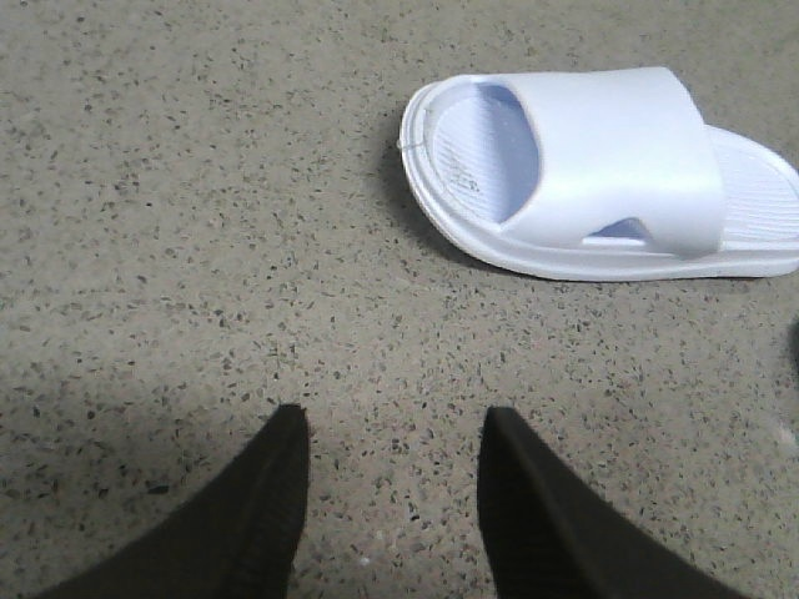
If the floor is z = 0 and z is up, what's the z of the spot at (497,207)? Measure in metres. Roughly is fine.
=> 0.03
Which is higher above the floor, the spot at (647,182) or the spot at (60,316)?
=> spot at (647,182)
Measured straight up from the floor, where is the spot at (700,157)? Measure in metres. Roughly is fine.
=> 0.06
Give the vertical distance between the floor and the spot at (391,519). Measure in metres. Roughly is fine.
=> 0.00
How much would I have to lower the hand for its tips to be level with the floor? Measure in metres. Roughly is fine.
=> 0.08
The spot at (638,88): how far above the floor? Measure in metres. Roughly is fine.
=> 0.05
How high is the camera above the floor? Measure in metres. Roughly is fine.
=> 0.19
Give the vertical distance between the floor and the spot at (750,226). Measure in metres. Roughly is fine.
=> 0.02
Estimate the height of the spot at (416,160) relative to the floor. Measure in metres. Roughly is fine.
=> 0.03
